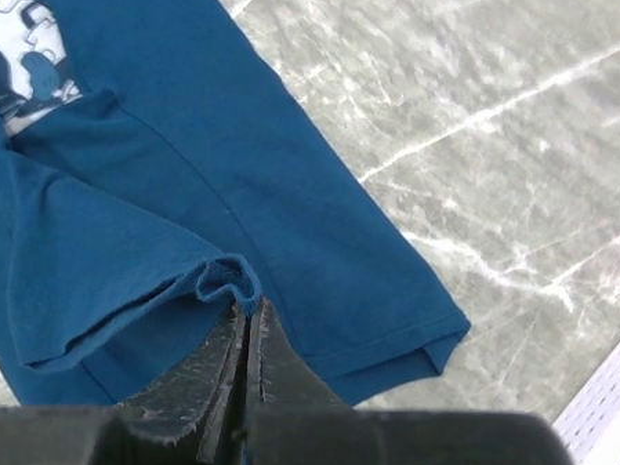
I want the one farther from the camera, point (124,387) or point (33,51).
point (33,51)
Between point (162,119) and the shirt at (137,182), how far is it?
1.6 inches
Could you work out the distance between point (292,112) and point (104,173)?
4.7 inches
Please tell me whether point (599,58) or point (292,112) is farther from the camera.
point (599,58)
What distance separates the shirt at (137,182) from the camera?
12.3 inches
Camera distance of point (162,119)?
12.6 inches
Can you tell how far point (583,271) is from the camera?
14.3 inches
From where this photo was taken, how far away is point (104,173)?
12.2 inches
